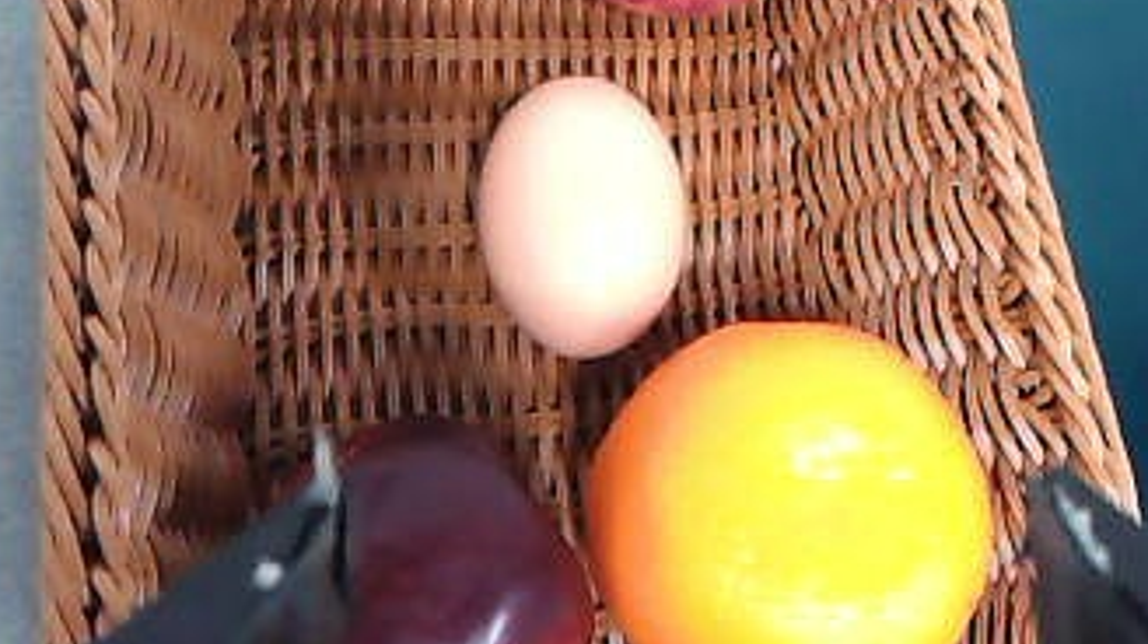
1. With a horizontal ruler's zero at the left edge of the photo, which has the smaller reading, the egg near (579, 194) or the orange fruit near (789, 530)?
The egg
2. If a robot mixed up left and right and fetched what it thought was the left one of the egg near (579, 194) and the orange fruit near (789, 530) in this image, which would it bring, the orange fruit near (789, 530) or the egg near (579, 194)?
The orange fruit
